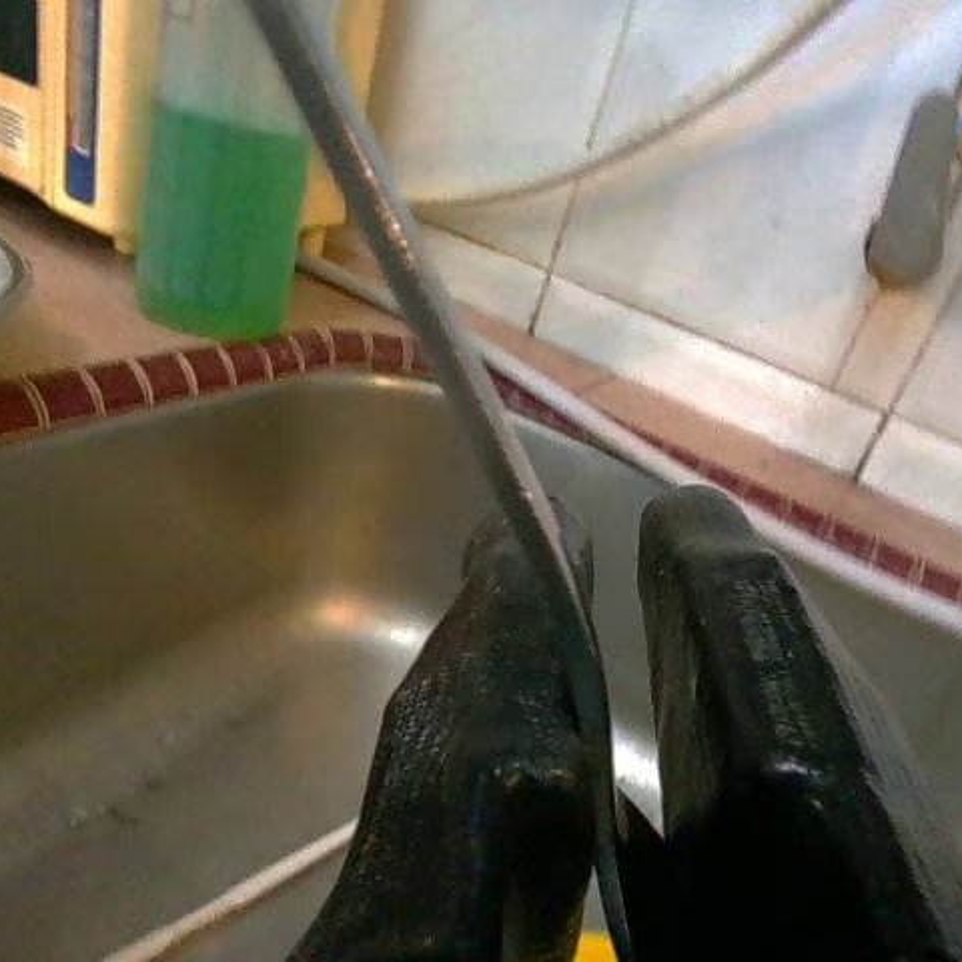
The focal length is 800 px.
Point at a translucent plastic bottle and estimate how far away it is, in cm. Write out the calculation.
Pixel: (229, 141)
Edge pixels: (149, 161), (307, 176)
Apparent size = sqrt((307 - 149)^2 + (176 - 161)^2) = 159 px
Real size: about 5.6 cm
Distance from the camera = focal length * real size / apparent size = 800 * 5.6 / 159 = 28.2 cm
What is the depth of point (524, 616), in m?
0.07
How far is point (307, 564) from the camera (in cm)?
37.8
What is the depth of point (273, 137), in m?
0.29
